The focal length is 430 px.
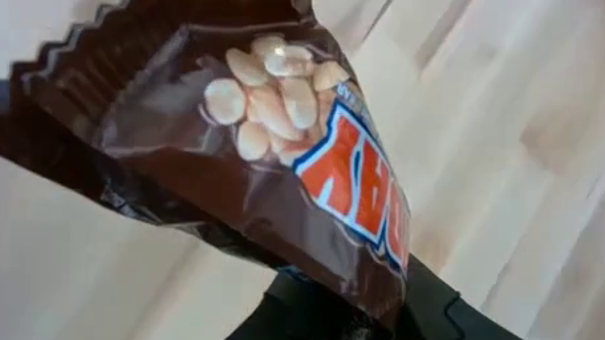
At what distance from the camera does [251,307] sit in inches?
9.71

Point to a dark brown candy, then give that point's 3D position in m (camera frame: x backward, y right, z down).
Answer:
(240, 144), at (-0.062, -0.009, -0.004)

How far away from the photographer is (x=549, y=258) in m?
0.312

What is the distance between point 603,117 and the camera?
329 mm

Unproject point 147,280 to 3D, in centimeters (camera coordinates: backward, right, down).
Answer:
(-23.1, -8.3, 6.0)

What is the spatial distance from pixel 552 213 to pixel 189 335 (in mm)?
267

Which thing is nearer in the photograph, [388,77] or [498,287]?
[388,77]

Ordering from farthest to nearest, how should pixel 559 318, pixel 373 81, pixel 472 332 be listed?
pixel 559 318 → pixel 373 81 → pixel 472 332

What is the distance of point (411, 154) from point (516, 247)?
10.9 centimetres

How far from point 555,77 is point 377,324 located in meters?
0.313

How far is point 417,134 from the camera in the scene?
0.919 ft

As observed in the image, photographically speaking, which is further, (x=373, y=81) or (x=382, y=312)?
(x=373, y=81)

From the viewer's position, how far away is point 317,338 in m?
0.062

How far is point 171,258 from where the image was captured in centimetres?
23.5

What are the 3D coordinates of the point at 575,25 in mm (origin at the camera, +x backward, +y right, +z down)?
(-322, 206, -109)

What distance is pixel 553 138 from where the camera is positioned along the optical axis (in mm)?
314

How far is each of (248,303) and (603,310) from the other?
0.282 meters

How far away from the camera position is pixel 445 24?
0.944 ft
